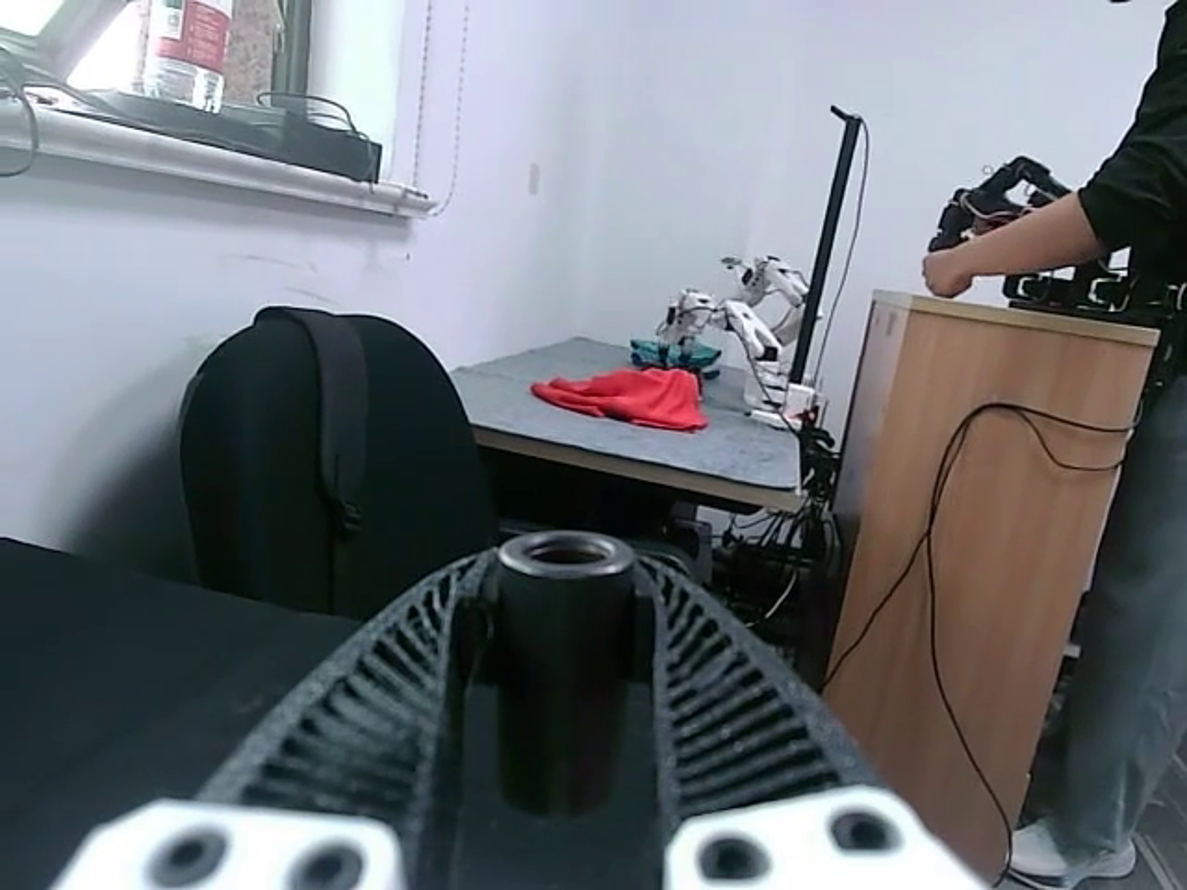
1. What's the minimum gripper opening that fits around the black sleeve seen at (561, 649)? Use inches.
About 0.8 in.
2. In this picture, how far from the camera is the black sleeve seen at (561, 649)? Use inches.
I'd estimate 4.8 in.
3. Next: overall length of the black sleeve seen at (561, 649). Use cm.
Roughly 4.3 cm.
